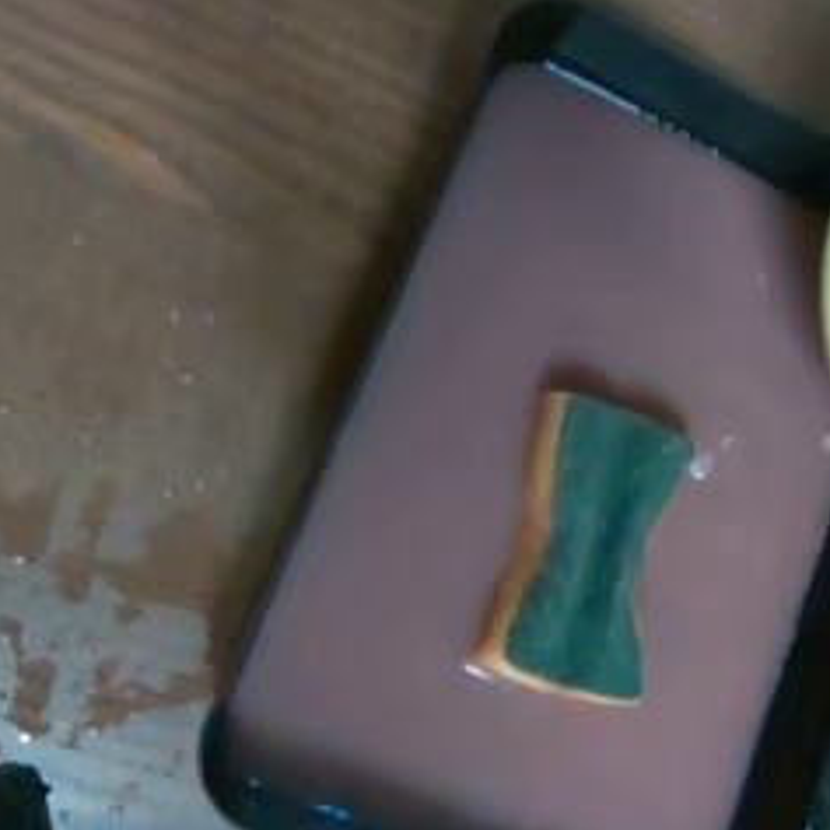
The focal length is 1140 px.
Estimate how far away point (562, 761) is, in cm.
37.3
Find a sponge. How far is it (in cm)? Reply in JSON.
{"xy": [607, 460], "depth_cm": 36.8}
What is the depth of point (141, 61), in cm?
36.0
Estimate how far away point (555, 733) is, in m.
0.373
